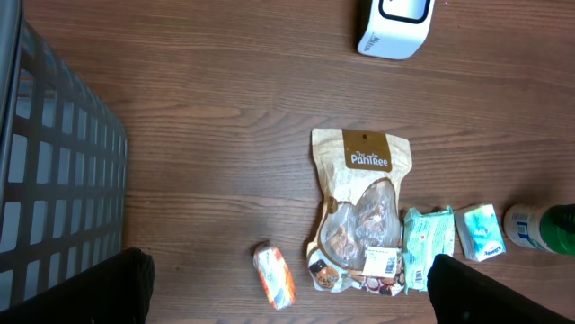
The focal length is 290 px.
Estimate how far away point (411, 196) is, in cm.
44.2
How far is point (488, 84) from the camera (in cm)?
48.4
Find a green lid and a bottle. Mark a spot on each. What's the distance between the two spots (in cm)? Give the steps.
Green lid: at (558, 220), depth ≈ 37.7 cm
Bottle: at (540, 226), depth ≈ 39.4 cm
Offset in the image plane ≈ 1.4 cm
Depth offset = 39.4 - 37.7 = 1.7 cm
Straight-line distance = √(offset in the image plane² + depth offset²) = √(1.4² + 1.7²) = 2.2 cm
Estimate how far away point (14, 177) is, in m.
0.150
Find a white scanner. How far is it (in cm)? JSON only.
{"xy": [396, 19], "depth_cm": 39.7}
